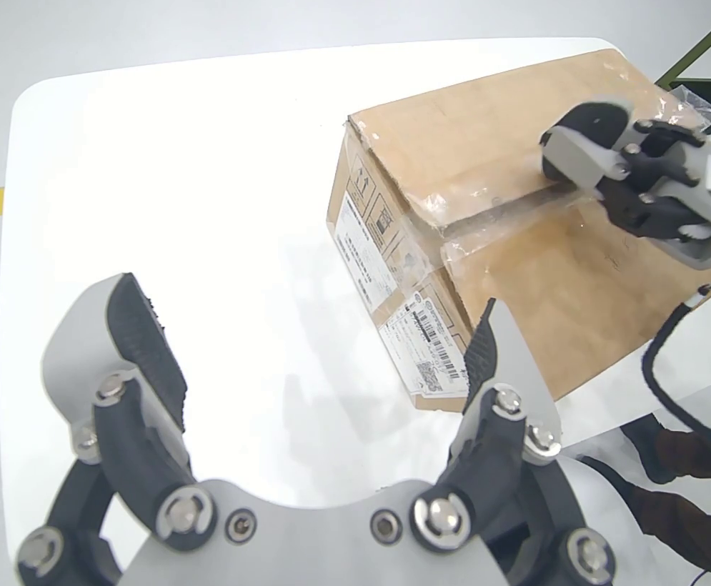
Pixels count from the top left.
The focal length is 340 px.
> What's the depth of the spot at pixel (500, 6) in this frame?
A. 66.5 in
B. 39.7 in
A
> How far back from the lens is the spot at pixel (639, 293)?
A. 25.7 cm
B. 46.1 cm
A
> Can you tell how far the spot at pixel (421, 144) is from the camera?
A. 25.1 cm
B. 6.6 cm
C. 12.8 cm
A
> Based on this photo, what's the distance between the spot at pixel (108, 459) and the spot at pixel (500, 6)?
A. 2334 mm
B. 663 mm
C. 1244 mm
A
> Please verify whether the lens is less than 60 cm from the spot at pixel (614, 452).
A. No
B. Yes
A
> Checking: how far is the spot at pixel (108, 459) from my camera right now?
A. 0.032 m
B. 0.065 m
B
